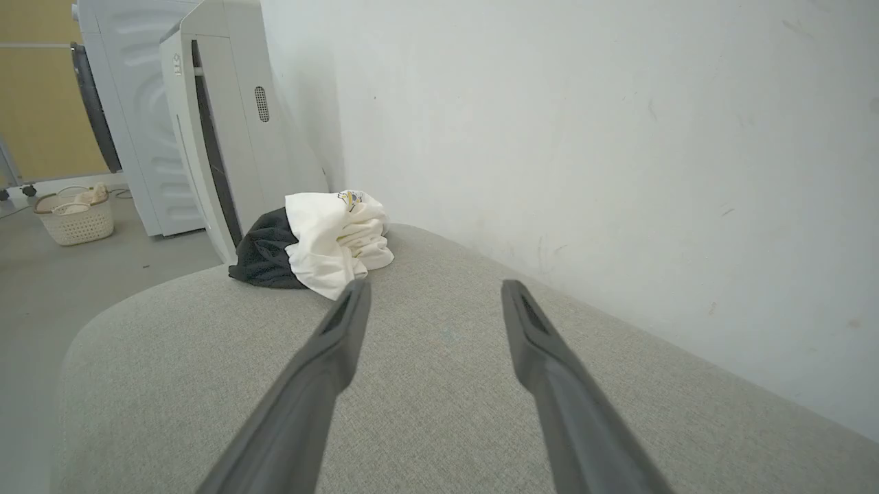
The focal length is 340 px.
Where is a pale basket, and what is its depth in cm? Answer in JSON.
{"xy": [75, 218], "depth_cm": 139.1}
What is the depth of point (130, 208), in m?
1.832
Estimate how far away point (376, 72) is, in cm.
83.0
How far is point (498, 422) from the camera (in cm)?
24.2
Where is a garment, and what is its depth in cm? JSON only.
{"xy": [316, 247], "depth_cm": 36.3}
